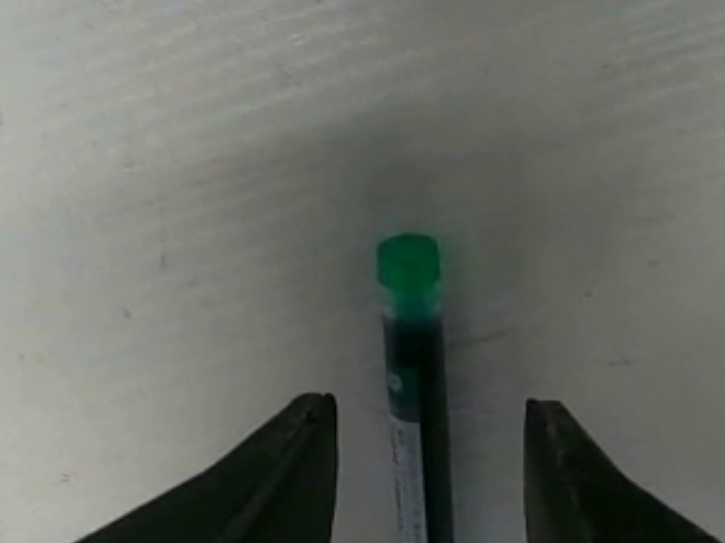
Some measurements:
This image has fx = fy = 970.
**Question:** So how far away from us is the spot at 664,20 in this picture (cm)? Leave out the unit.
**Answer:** 13.0

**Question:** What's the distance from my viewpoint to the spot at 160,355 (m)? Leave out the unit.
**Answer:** 0.159

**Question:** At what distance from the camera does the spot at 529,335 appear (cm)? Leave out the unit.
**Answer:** 15.5

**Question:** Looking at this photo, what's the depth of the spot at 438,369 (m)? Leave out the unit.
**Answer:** 0.154

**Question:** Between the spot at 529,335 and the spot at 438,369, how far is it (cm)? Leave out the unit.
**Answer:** 1.6

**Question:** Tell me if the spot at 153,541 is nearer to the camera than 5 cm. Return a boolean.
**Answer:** false

